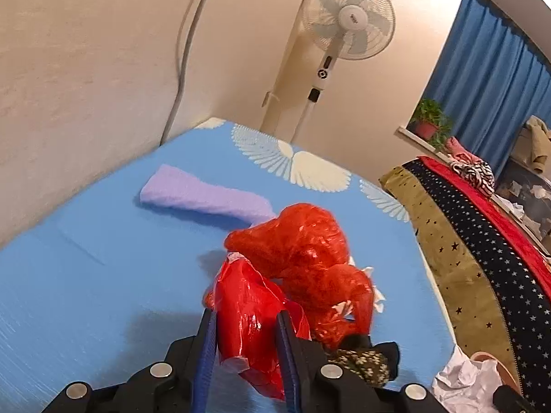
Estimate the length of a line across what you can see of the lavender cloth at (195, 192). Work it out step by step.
Actual span ~ 15.1 cm
Endpoints: (146, 182), (272, 209)
Span in pixels = sqrt((272 - 146)**2 + (209 - 182)**2) = 129 px
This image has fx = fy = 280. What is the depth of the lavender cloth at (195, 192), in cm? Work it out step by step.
Depth = focal length * actual span / span in pixels = 280 * 15.1 / 129 = 32.8 cm
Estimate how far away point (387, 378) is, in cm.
16.8
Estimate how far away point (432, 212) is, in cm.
78.5
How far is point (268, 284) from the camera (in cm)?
14.0
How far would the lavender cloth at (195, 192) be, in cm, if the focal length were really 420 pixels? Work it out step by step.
Depth = focal length * actual span / span in pixels = 420 * 15.1 / 129 = 49.2 cm
